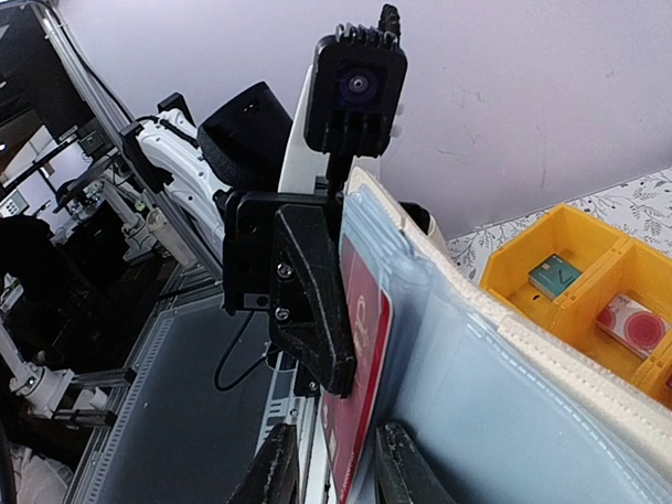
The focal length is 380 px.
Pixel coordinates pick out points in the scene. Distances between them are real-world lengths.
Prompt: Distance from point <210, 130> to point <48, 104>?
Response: 71.7 cm

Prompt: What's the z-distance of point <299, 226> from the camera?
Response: 14.7 cm

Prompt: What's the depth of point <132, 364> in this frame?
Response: 75.5 cm

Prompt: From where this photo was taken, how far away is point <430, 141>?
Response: 58.7 cm

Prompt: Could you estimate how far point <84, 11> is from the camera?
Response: 46.0 cm

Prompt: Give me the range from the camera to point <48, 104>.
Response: 60.7 cm

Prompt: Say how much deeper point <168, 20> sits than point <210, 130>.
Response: 26.4 cm

